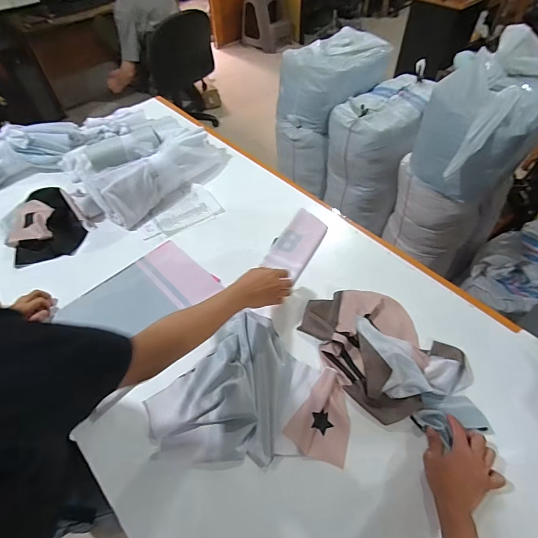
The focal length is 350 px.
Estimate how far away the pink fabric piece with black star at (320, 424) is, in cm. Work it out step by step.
Edge pixels: (327, 367), (327, 463)
Real span: about 17.7 cm
Span in the image = 463 - 367 = 96 px
Depth = focal length * real span / span in the image = 350 * 17.7 / 96 = 64.5 cm
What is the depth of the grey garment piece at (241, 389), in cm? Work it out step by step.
Edge pixels: (145, 401), (305, 399)
Real span: about 30.2 cm
Span in the image = sqrt((305 - 145)^2 + (401 - 399)^2) = 160 px
Depth = focal length * real span / span in the image = 350 * 30.2 / 160 = 66.1 cm
